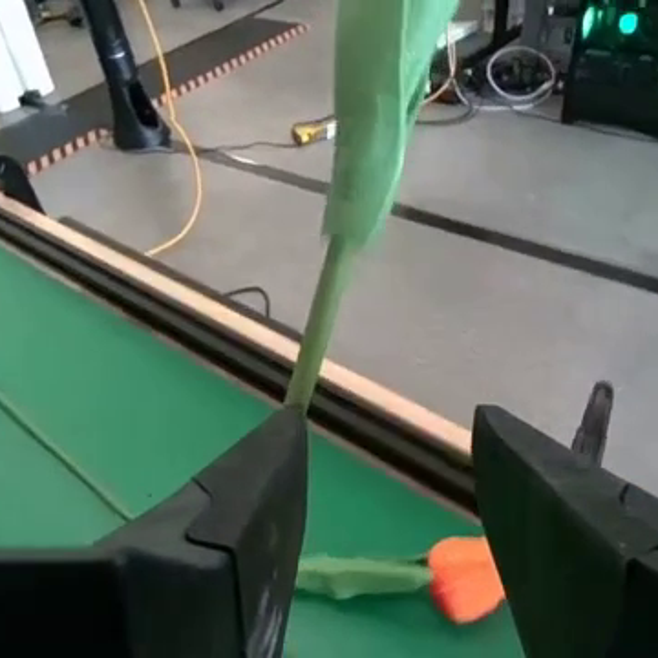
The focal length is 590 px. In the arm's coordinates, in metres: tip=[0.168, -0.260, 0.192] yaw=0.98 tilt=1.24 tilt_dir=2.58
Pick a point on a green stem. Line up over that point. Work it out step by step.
Green stem: at (324, 311)
Where the gripper would land: below the image
Error right in the image: about -0.012 m
Error up in the image: about 0.020 m
Image right, in the arm's axes = (cos(yaw), sin(yaw)) = (cos(0.98), sin(0.98)) = (0.557, 0.830)
Image up, in the arm's axes = (-sin(yaw), cos(yaw)) = (-0.830, 0.557)
Move = error right * image right + error up * image up = -0.012 * (0.557, 0.830) + 0.020 * (-0.830, 0.557) = (-0.023, 0.001) m
Target = tip + move = (0.168, -0.260) + (-0.023, 0.001) = (0.145, -0.259) m
Length of the move = sqrt((-0.023)^2 + 0.001^2) = 0.023 m
Lined up to begin with (within 0.02 m)? 0.023 >= 0.02, so no
